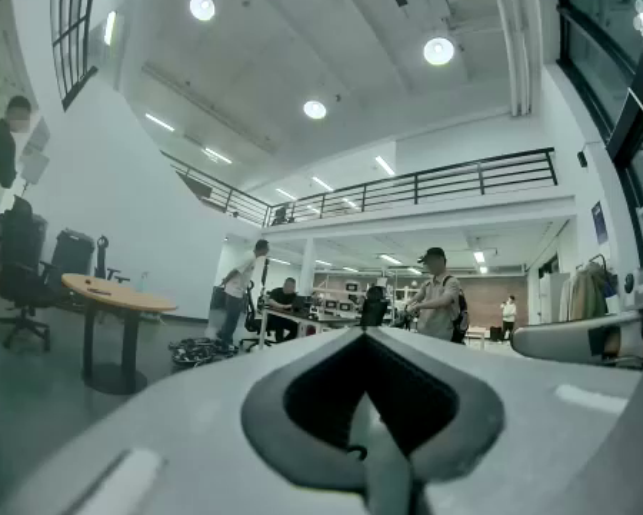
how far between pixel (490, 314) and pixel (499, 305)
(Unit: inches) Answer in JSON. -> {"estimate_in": 15.4}
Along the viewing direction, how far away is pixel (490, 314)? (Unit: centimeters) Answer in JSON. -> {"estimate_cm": 565.3}
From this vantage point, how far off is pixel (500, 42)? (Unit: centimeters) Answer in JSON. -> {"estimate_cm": 187.1}
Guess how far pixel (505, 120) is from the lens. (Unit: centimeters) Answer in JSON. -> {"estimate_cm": 263.5}
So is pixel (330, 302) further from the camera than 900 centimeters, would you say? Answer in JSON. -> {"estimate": false}
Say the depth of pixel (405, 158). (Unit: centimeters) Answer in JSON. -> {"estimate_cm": 404.7}
